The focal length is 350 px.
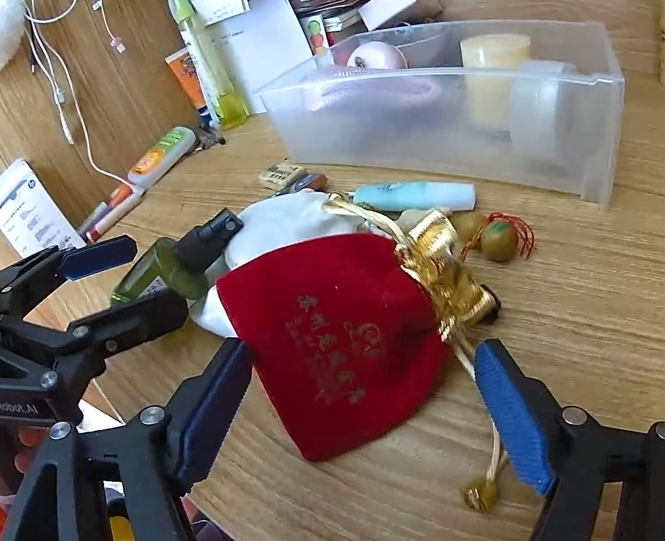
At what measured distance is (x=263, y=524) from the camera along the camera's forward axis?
0.361 ft

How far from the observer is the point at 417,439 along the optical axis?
0.384 feet

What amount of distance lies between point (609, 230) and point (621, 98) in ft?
0.233

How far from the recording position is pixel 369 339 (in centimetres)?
11.5

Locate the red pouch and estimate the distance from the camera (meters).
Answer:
(344, 337), 0.114 meters

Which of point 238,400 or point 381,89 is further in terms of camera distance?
point 381,89

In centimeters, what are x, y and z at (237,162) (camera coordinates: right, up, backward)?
(-10.2, 11.3, -35.1)

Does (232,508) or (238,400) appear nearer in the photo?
(238,400)

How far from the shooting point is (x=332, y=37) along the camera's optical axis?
1.090 ft

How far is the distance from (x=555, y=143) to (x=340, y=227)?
0.401 ft

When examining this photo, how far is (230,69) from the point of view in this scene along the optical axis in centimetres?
42.2

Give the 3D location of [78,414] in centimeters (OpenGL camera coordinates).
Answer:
(-8.6, -4.9, -8.8)

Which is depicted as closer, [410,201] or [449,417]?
[449,417]

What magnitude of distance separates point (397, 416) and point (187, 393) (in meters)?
0.076

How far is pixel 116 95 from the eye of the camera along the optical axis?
0.378 m

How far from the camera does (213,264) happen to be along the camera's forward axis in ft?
0.608

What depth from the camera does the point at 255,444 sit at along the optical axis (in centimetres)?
13.7

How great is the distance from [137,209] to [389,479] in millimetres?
399
